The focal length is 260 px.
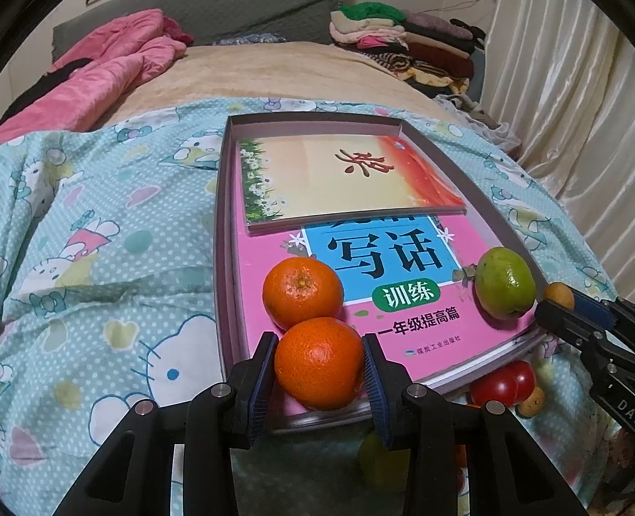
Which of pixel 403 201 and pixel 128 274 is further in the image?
pixel 403 201

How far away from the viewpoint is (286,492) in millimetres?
83

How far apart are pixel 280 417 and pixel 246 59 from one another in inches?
39.65

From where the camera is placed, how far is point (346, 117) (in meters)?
0.296

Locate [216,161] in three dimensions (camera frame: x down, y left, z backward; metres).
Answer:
(-0.101, 0.104, -0.248)

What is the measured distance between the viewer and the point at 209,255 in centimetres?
16.6

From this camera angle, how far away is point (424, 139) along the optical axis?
282 mm

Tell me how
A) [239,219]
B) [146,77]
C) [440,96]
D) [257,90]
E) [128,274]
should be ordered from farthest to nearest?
[440,96], [146,77], [257,90], [239,219], [128,274]

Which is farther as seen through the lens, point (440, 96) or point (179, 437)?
point (440, 96)

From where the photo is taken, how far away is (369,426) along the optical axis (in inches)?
4.16

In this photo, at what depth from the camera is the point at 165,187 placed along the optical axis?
20.2cm

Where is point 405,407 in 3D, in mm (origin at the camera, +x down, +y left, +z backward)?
(46, -27, -69)

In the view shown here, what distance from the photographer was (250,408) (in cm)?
6.9

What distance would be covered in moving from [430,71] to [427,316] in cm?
169.7

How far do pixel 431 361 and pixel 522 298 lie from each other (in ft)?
0.246

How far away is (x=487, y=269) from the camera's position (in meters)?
0.152

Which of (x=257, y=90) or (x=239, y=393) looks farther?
(x=257, y=90)

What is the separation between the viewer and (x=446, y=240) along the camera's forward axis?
0.205 metres

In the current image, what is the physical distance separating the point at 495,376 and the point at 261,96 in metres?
0.487

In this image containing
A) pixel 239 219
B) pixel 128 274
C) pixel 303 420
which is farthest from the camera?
pixel 239 219

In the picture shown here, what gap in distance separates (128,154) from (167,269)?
209 millimetres

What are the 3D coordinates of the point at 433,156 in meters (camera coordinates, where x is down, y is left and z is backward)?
(-0.120, -0.134, -0.271)

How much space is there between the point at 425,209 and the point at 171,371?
22.7 centimetres
